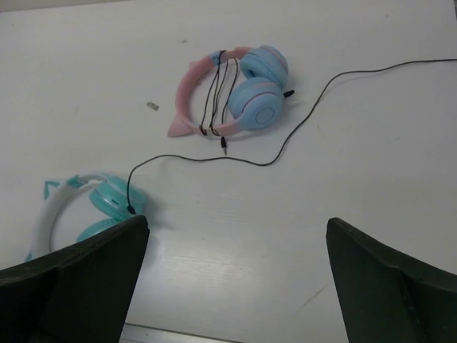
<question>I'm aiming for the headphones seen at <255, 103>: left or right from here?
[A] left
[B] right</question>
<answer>B</answer>
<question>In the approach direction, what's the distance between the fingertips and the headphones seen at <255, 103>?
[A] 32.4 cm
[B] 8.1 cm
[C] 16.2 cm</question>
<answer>A</answer>
